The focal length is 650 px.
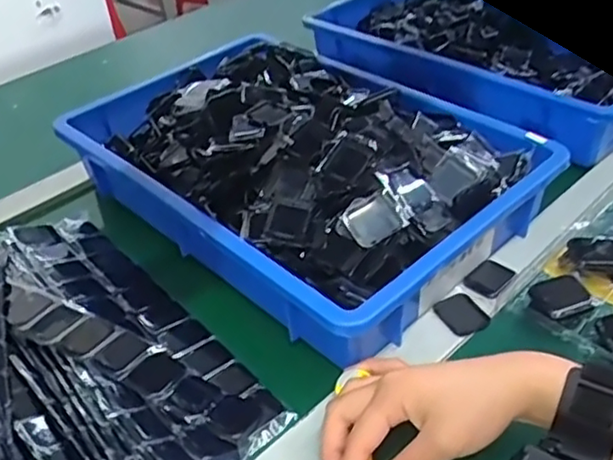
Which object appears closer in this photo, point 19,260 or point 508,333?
point 508,333

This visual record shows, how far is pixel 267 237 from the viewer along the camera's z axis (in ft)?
1.639

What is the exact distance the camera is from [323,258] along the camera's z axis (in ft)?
1.591

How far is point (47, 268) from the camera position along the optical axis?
587 mm

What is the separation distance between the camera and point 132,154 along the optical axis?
68.3 cm

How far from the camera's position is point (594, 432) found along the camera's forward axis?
1.208ft

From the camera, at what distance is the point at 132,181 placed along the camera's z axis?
60.5cm

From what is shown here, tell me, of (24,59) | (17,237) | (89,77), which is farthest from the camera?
(24,59)

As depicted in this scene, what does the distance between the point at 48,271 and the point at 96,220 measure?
0.157m

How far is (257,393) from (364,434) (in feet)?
0.375

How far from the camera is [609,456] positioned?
0.368 meters

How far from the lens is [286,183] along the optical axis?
0.536 meters

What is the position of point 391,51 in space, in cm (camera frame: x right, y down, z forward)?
(11.1, -23.2, 84.5)

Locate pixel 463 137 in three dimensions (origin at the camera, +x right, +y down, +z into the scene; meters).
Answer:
(0.143, -0.084, 0.593)

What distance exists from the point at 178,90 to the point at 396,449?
48.5 cm

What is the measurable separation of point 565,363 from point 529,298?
11.9 centimetres

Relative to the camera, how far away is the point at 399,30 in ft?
3.006

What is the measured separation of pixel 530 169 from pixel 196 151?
0.292m

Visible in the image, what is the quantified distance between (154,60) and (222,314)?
2.107 feet

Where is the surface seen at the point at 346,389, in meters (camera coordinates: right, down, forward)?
(0.027, 0.108, 0.439)

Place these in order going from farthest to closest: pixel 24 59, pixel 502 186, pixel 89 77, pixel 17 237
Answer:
pixel 24 59
pixel 89 77
pixel 17 237
pixel 502 186

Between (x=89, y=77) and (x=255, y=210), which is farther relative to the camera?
(x=89, y=77)

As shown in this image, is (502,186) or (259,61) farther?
(259,61)
